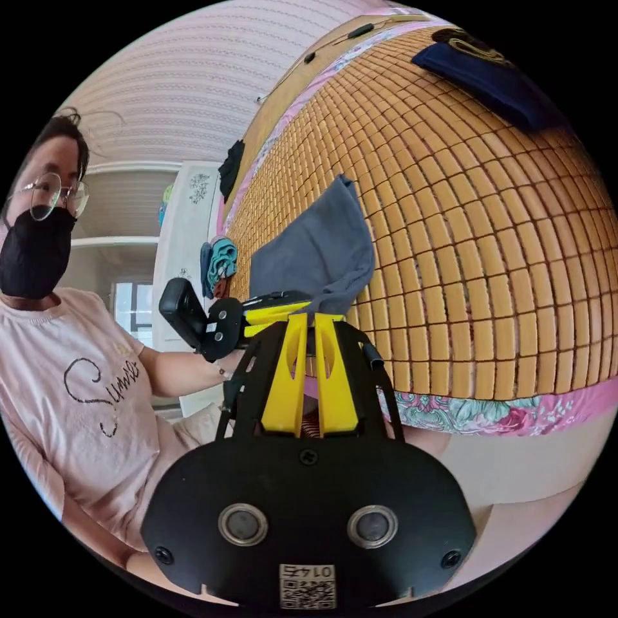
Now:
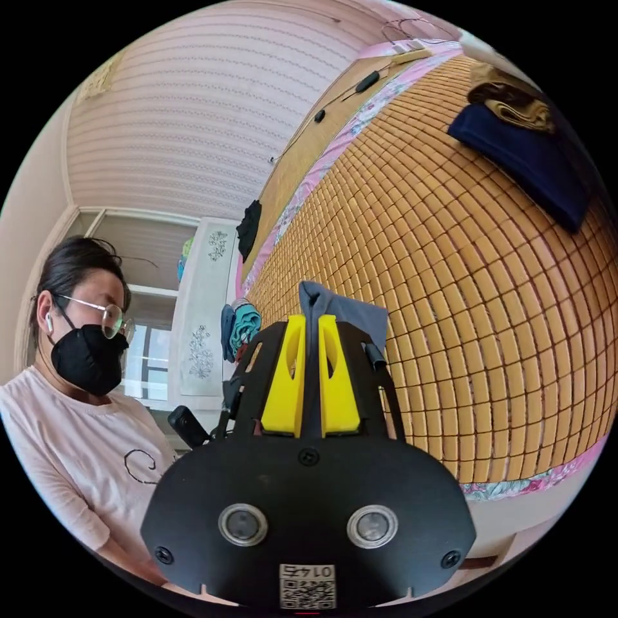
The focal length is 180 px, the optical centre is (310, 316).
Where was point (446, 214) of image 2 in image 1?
[402, 122]
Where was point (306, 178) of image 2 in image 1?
[287, 111]
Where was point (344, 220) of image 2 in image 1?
[313, 140]
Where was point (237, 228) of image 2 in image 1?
[219, 169]
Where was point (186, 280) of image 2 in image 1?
[167, 225]
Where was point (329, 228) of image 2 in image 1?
[299, 149]
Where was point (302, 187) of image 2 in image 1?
[282, 120]
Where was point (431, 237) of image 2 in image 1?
[386, 140]
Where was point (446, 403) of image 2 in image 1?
[397, 294]
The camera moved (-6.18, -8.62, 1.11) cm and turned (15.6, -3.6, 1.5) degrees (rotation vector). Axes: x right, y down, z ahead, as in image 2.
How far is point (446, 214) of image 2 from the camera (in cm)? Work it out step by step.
In image 1: (402, 122)
Lens distortion: too large to triangulate
Depth by eye ≈ 19.3 cm
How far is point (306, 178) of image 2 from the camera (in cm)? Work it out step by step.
In image 1: (287, 111)
Lens distortion: too large to triangulate
Depth by eye ≈ 62.4 cm
